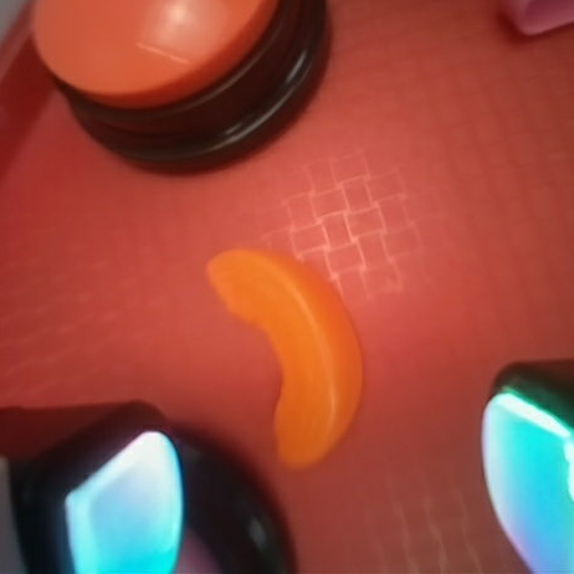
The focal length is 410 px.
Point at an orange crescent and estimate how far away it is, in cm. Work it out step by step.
Pixel: (297, 352)
Endpoints: (261, 251), (336, 444)
Span in pixels = √((336 - 261)² + (444 - 251)²) = 207 px
Physical span ≈ 5.7 cm
Distance from the camera = focal length × physical span / span in pixels = 410 × 5.7 / 207 = 11.3 cm
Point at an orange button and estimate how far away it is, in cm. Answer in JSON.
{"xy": [172, 45], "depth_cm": 9.5}
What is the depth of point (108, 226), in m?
0.127
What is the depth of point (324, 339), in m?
0.106
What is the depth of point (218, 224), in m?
0.124
